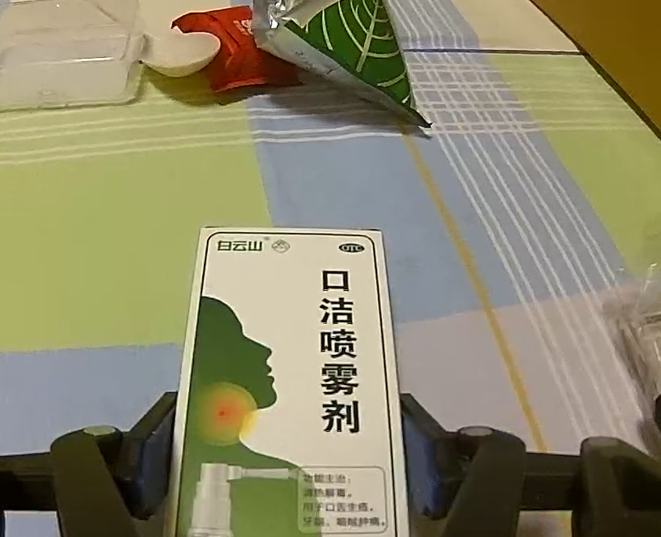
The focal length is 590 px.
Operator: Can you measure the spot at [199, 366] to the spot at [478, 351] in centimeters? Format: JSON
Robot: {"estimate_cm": 10.1}
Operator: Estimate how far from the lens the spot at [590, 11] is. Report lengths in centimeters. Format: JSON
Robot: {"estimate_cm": 32.3}
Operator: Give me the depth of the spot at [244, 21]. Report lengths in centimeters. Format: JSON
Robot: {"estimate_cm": 27.9}
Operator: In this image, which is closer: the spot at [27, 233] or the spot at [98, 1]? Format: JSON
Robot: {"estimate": "spot at [27, 233]"}
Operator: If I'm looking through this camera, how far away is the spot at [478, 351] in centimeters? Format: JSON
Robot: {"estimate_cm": 19.7}
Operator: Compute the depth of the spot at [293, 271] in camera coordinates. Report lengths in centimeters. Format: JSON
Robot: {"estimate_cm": 16.0}
